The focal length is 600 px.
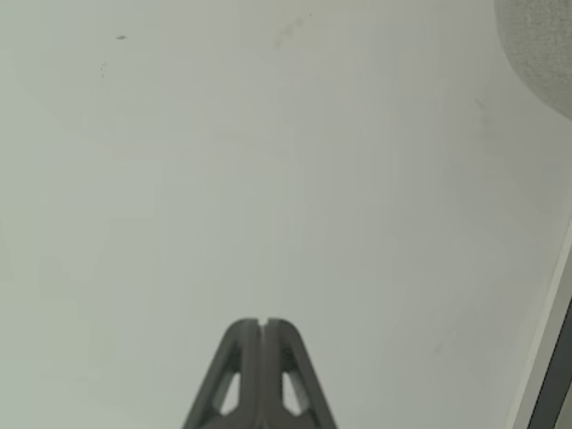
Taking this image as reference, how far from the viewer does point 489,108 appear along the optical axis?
66.0cm

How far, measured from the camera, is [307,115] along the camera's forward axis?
0.644 m

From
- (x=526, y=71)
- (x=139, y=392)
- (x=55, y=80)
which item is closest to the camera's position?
(x=526, y=71)

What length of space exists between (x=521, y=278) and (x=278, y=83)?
0.374m

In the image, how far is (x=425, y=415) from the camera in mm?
762

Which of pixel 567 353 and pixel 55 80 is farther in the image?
pixel 567 353

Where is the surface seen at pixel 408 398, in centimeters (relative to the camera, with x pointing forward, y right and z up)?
(75.2, 15.9, -24.1)

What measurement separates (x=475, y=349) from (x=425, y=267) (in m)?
0.139

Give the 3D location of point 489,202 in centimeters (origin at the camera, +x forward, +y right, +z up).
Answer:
(68.9, 23.1, 1.3)

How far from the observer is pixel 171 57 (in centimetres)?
61.5

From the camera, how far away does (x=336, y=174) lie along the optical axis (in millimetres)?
663

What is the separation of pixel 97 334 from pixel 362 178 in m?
0.361

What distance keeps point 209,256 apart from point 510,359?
1.351ft

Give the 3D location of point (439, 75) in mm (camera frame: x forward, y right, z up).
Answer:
(645, 159, 144)

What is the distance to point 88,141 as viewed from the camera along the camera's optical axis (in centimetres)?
62.8

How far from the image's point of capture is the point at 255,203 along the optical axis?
0.664 meters

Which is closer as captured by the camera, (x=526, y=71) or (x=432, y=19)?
(x=526, y=71)

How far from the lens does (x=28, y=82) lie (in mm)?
607

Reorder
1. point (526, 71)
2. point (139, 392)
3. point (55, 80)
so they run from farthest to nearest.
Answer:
point (139, 392) → point (55, 80) → point (526, 71)

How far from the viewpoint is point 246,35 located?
2.021 feet

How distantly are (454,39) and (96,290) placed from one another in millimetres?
477

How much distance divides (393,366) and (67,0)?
55.0 cm

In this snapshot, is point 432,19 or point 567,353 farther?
point 567,353
